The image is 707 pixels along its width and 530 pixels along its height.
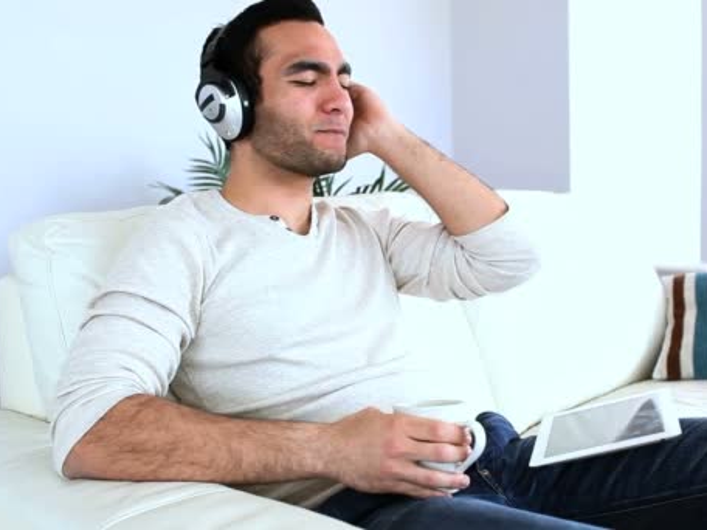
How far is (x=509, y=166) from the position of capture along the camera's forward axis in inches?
151

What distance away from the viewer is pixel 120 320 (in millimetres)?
1139

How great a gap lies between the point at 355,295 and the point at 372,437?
0.37m

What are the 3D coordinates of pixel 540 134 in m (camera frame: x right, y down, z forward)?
(0.74, -0.52, 3.73)

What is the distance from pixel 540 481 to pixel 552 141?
8.49 ft

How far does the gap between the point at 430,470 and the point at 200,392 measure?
1.30 ft

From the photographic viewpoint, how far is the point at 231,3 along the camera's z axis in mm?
2853

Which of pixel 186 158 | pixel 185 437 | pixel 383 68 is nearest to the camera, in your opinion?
pixel 185 437

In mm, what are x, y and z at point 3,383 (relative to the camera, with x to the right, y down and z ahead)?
(-568, 193, 1561)

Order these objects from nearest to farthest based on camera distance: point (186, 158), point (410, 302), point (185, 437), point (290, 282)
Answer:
point (185, 437)
point (290, 282)
point (410, 302)
point (186, 158)

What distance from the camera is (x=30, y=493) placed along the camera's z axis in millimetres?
1076

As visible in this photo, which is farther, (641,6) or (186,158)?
(641,6)

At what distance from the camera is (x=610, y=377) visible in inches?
87.7

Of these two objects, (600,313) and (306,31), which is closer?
(306,31)

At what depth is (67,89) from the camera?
2.47m

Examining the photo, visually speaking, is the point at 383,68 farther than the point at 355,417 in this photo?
Yes

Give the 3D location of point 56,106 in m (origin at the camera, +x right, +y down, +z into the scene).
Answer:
(-0.76, -0.41, 2.45)

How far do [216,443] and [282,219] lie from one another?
1.41ft

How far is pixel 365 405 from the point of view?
1.33 m

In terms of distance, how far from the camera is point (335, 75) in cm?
148

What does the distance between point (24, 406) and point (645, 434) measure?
37.4 inches

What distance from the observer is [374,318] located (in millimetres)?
1405

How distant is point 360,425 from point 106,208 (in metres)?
1.69
